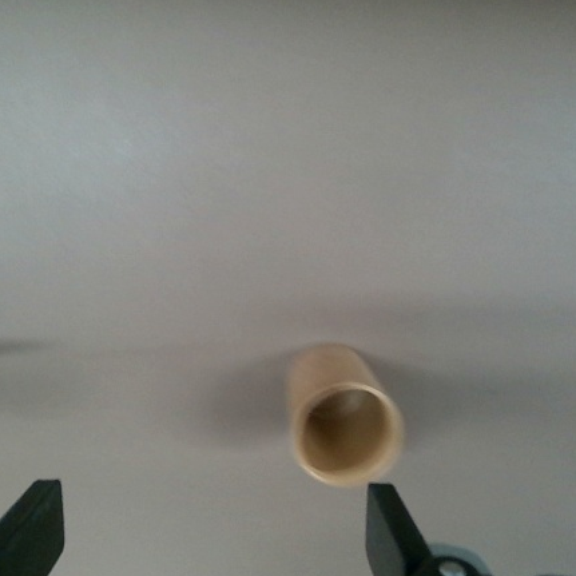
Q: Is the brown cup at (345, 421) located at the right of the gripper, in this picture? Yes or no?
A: yes
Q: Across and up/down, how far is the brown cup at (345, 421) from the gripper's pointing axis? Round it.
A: right: 10 cm / down: 9 cm
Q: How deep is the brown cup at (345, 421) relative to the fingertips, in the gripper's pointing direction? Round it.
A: approximately 33 cm
